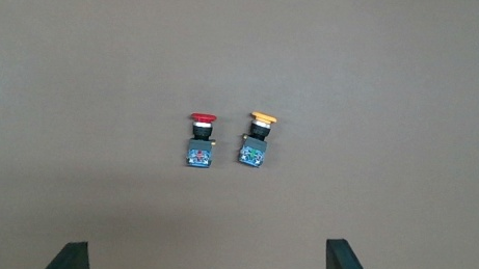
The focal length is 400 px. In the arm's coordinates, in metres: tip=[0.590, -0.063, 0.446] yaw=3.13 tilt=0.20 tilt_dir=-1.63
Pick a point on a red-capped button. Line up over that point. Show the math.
Red-capped button: at (201, 117)
Where the gripper would land: (222, 163)
Gap right in the picture ≈ -0.031 m
Gap up in the picture ≈ 0.070 m
Picture right, in the arm's axes = (cos(yaw), sin(yaw)) = (cos(3.13), sin(3.13)) = (-1.000, 0.012)
Picture up, in the arm's axes = (-sin(yaw), cos(yaw)) = (-0.012, -1.000)
Move = gap right × picture right + gap up × picture up = -0.031 × (-1.000, 0.012) + 0.070 × (-0.012, -1.000) = (0.030, -0.070) m
New position = tip + move = (0.590, -0.063) + (0.030, -0.070) = (0.620, -0.133) m
Distance to move = √(0.030² + (-0.070)²) = 0.076 m
Lined up before the move (within 0.02 m)? 0.076 ≥ 0.02, so no
